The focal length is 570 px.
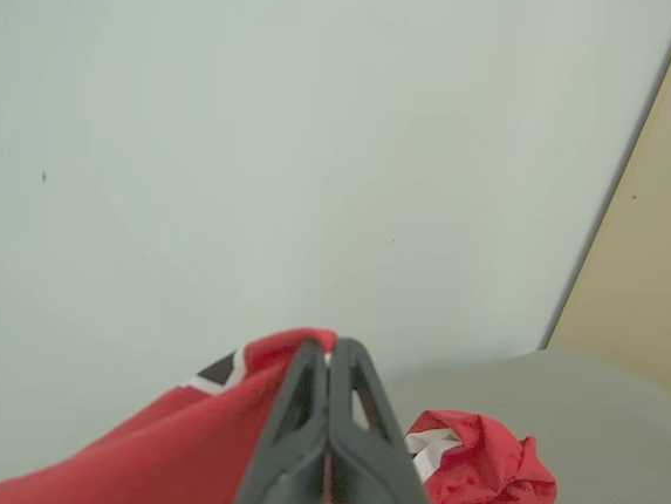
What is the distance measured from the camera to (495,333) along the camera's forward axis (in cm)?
143.8

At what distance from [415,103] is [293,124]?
0.792ft

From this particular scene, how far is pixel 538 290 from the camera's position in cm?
154.7

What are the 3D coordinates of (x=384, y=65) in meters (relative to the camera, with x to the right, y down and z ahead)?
(0.069, -0.259, 0.843)

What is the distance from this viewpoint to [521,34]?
3.465 ft

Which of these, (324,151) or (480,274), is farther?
(480,274)

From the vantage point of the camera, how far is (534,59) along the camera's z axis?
1.11 metres

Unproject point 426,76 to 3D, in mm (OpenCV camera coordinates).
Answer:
(140, -264, 915)

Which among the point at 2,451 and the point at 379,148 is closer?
the point at 2,451

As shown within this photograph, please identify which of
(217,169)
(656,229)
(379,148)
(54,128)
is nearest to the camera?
(54,128)

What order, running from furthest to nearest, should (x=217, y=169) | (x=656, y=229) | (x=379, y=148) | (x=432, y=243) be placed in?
(x=656, y=229)
(x=432, y=243)
(x=379, y=148)
(x=217, y=169)

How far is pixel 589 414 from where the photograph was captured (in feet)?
3.20

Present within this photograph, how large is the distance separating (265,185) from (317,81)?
149mm

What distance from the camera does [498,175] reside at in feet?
3.82

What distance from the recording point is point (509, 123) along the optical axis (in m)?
1.13

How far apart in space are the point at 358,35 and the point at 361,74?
0.160 feet

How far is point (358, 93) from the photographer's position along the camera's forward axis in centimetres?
82.6

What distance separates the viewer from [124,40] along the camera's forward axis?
0.58m

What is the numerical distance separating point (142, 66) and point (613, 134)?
1297mm

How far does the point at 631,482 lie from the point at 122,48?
836mm

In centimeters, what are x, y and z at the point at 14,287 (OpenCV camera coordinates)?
(-32.3, 3.5, 56.2)

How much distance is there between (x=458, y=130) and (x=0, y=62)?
71.6 centimetres

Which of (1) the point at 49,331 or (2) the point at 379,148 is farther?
(2) the point at 379,148
